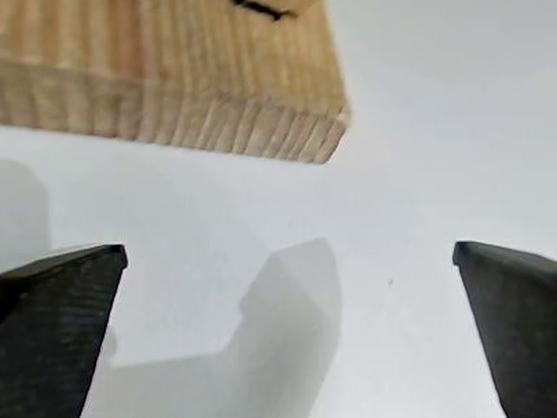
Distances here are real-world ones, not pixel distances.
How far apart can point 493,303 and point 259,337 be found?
2.39 inches

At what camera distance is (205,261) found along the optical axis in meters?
0.117

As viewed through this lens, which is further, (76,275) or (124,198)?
(124,198)

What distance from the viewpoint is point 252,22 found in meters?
0.135

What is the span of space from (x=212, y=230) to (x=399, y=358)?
7.0 centimetres

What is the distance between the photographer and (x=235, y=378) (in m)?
0.107

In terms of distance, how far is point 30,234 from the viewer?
10.4 cm

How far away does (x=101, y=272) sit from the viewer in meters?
0.089

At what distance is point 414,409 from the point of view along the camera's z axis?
0.396ft

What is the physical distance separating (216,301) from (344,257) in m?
0.044

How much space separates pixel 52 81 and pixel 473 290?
111mm

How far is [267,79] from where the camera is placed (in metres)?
0.127

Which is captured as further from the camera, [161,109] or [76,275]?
[161,109]

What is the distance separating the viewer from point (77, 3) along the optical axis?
114 mm

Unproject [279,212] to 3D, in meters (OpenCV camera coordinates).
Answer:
(0.001, 0.001, 0.132)

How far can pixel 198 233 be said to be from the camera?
0.120m

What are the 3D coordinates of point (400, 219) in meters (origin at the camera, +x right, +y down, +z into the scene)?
(0.045, 0.004, 0.149)

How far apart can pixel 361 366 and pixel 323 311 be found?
0.019 metres

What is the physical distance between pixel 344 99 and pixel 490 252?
0.231 ft

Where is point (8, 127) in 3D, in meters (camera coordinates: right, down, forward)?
(-0.070, -0.021, 0.116)
